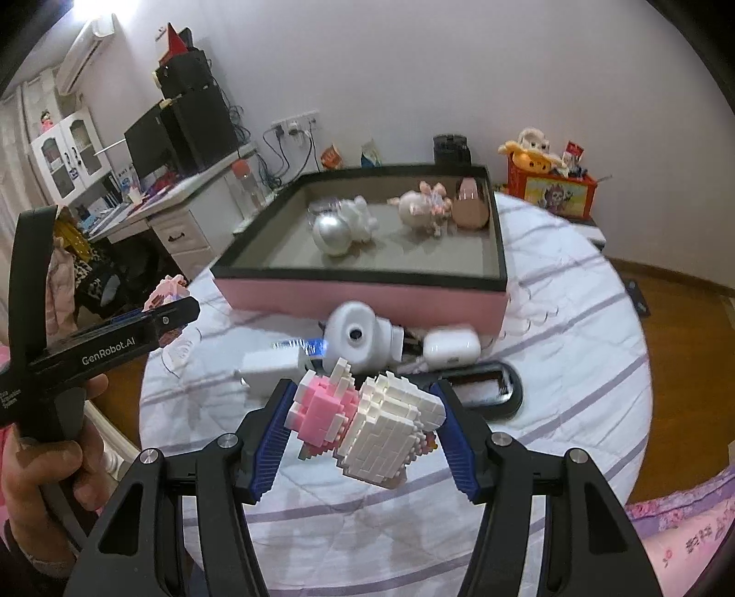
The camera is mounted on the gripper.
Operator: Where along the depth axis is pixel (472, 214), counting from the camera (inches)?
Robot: approximately 11.6in
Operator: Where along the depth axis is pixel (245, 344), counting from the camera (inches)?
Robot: approximately 10.4in
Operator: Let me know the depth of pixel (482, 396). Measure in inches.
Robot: approximately 7.1in
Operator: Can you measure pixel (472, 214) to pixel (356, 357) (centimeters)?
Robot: approximately 22.4cm
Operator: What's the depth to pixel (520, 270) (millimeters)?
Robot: approximately 254mm
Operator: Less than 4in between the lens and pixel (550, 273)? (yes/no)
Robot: no
